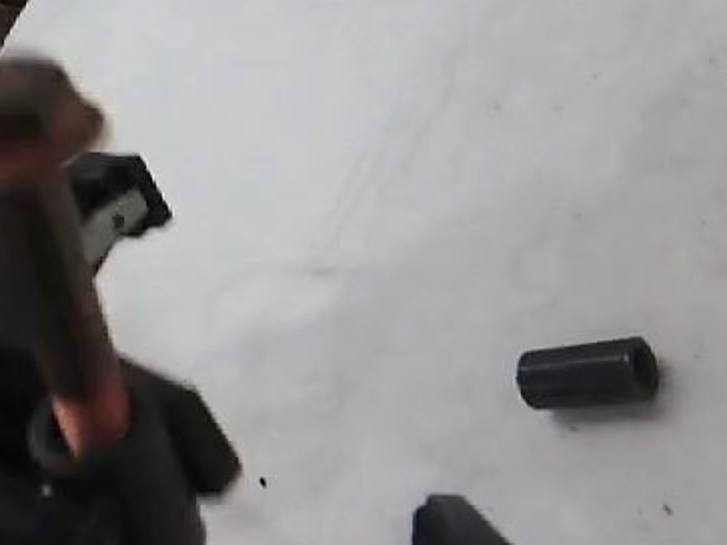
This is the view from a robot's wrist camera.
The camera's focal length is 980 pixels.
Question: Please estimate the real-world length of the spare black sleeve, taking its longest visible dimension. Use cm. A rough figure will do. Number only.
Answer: 4

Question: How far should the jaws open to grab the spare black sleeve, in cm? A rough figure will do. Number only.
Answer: 2

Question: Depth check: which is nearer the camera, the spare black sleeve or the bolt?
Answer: bolt

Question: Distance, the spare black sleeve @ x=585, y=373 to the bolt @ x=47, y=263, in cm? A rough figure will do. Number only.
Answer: 19

